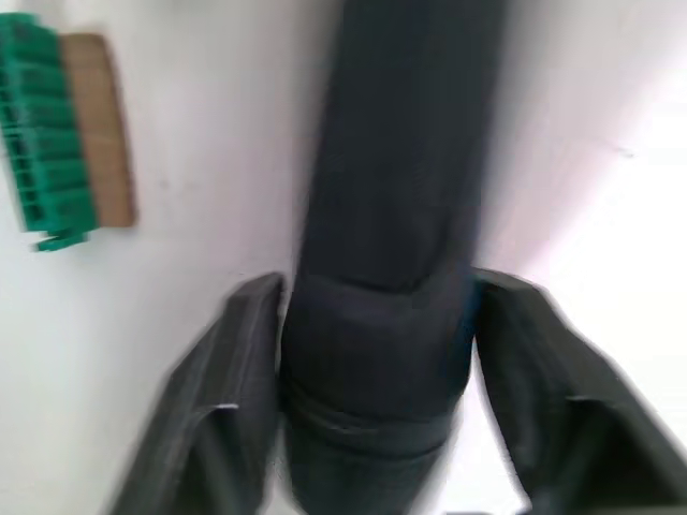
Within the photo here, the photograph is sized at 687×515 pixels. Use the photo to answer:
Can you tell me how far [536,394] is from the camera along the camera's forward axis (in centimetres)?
6.5

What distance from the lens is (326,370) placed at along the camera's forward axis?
0.078 metres

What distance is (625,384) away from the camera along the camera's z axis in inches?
2.41

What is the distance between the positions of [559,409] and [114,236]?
4.78 inches

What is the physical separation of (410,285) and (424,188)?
0.058 ft

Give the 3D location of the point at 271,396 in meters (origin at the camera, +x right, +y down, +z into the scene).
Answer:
(-0.013, 0.025, 0.074)

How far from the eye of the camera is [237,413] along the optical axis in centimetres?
6.0

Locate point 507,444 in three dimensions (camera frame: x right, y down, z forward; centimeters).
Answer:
(2.9, 3.4, 7.3)

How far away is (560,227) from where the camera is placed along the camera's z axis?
104mm

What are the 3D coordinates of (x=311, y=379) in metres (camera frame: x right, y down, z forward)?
(-0.006, 0.024, 0.079)

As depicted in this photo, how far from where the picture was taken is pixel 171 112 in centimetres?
11.2

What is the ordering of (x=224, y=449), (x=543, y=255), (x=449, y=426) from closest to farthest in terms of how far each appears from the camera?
(x=224, y=449)
(x=449, y=426)
(x=543, y=255)

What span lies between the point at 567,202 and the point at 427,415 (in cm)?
6.3

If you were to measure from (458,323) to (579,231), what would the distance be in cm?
4.8

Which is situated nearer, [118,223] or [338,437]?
[338,437]

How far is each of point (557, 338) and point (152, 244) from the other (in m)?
0.108

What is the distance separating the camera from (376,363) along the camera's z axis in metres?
0.076

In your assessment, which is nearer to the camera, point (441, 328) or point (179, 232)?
point (441, 328)

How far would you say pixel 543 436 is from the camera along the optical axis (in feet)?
0.209

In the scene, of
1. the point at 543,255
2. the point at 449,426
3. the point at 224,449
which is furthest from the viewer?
the point at 543,255

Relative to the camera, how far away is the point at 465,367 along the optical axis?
0.273ft

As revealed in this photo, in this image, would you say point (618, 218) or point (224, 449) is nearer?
point (224, 449)
